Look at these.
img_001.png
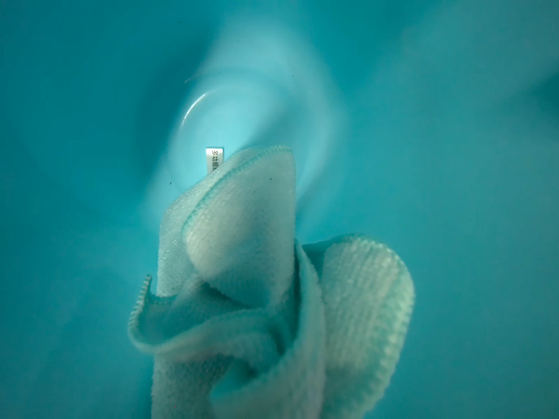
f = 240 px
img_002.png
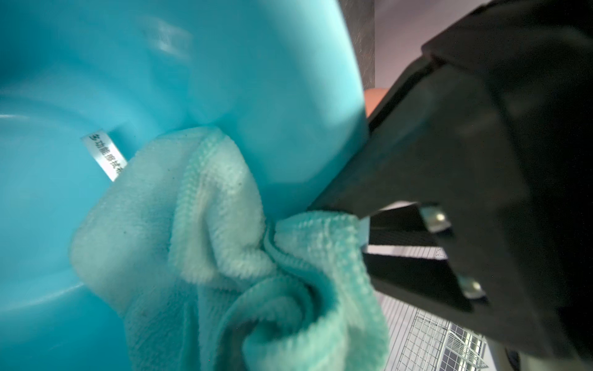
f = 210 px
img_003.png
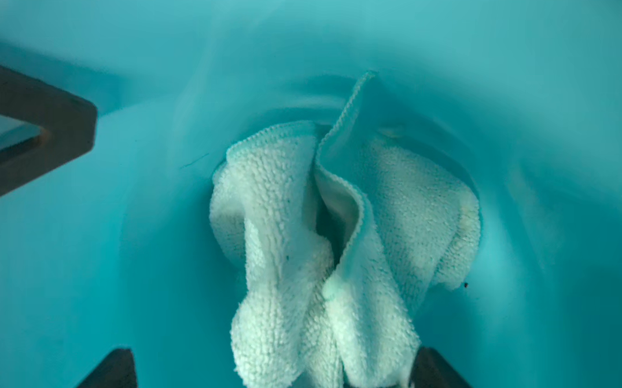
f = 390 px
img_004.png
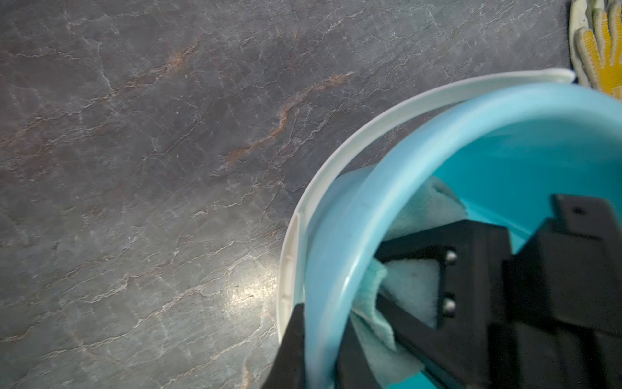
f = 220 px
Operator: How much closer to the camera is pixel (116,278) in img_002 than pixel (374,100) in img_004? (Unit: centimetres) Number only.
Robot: 15.8
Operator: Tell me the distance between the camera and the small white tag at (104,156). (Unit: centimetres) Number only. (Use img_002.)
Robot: 13.6
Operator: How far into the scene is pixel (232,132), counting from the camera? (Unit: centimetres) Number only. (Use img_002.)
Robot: 8.3
